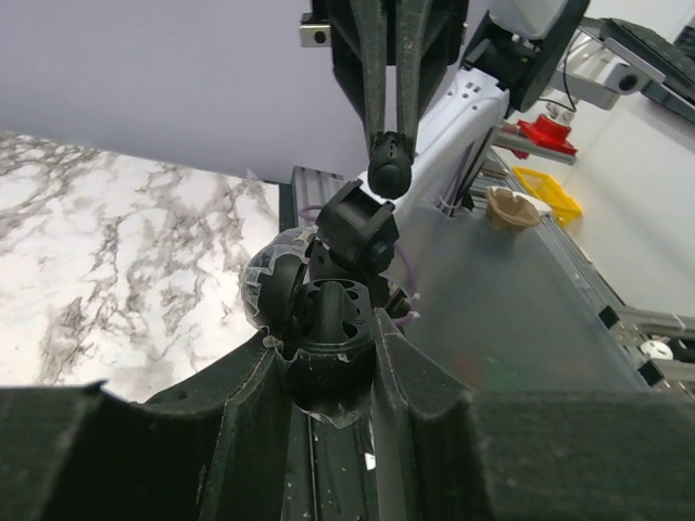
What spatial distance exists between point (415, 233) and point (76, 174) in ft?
1.683

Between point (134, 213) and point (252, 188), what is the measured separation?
18.9 cm

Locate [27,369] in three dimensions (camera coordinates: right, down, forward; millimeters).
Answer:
(-278, 90, 362)

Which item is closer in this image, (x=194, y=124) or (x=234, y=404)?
(x=234, y=404)

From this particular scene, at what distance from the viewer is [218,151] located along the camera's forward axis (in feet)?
2.328

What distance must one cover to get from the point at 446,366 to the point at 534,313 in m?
0.229

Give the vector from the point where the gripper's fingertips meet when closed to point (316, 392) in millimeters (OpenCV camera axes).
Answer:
(-2, 11, -48)

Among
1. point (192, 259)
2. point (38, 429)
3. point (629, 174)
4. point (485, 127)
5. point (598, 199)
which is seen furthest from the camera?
point (598, 199)

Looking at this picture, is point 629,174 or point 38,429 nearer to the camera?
point 38,429

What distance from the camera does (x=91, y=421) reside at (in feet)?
0.116

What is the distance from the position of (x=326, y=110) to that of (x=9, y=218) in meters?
0.456

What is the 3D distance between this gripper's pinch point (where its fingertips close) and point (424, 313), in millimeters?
445

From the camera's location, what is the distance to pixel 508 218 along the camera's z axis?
78.5 centimetres

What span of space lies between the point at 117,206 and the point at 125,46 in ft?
0.765

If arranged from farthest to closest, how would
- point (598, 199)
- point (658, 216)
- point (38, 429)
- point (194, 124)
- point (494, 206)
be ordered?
point (598, 199)
point (658, 216)
point (494, 206)
point (194, 124)
point (38, 429)

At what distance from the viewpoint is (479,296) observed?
64.9 centimetres

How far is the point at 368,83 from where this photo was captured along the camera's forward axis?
0.495ft

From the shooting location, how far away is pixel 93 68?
23.61 inches

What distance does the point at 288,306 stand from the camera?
0.350 feet

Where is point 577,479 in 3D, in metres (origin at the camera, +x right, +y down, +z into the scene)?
(0.016, 0.015, 0.030)

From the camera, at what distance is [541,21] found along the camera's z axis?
1.348 feet

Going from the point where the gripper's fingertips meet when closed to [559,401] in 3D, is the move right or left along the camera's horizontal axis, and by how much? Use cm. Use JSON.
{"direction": "right", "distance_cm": 2.3}

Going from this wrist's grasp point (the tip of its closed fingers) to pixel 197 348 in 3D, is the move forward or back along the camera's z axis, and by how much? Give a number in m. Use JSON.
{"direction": "forward", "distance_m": 0.280}

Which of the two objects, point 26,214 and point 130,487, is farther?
point 26,214

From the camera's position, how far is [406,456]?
0.051 m

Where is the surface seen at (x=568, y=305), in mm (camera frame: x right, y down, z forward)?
(366, 67, 710)

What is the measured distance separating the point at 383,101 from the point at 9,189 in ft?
1.839
